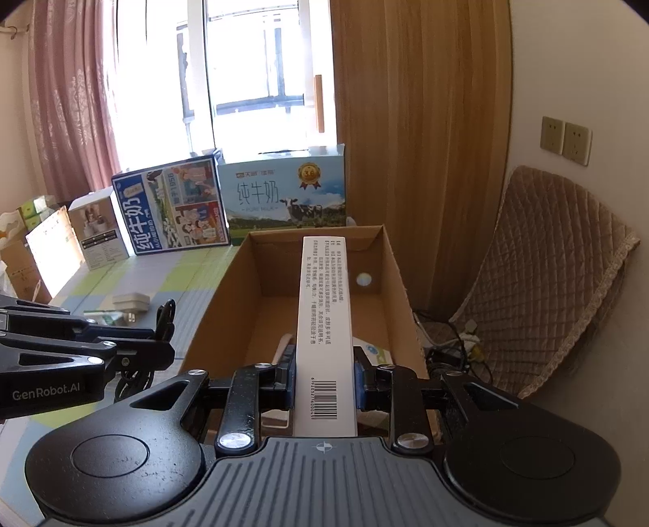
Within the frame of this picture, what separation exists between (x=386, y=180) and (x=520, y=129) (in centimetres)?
42.4

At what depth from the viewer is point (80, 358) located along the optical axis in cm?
9.5

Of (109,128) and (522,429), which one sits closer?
(522,429)

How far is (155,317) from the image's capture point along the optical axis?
1.651 ft

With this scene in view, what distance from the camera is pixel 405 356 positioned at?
1.019 feet

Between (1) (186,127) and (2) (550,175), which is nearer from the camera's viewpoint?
(2) (550,175)

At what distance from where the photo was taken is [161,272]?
2.063 ft

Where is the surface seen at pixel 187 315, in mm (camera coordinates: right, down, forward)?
(-244, 62, 508)

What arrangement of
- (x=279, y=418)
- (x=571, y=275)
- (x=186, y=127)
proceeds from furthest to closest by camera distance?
(x=186, y=127) > (x=571, y=275) > (x=279, y=418)

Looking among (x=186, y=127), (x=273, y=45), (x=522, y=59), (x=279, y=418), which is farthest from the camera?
(x=273, y=45)

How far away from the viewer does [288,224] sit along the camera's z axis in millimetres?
663

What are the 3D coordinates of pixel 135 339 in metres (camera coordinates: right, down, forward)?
(-0.115, 0.036, 0.159)

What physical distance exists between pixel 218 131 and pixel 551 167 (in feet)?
5.508

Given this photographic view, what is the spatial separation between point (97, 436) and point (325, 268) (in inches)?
4.90

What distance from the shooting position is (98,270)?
656 mm

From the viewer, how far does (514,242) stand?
2.176ft

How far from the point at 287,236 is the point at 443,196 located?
0.534 metres

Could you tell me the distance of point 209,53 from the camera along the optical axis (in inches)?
50.92

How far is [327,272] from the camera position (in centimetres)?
15.2

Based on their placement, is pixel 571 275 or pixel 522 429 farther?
pixel 571 275

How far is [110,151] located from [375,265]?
1657 millimetres

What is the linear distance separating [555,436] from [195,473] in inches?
3.01

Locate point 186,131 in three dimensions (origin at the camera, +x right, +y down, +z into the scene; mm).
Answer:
(-1035, -1135, 1945)
